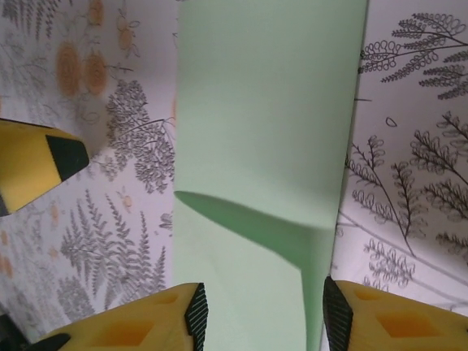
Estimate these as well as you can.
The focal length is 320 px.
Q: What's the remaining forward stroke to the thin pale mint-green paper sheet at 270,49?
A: 2.9 inches.
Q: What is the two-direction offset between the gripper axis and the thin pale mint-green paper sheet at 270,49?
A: Right 0.1 inches and up 2.5 inches.
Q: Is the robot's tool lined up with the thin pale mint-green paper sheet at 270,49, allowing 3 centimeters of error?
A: No.
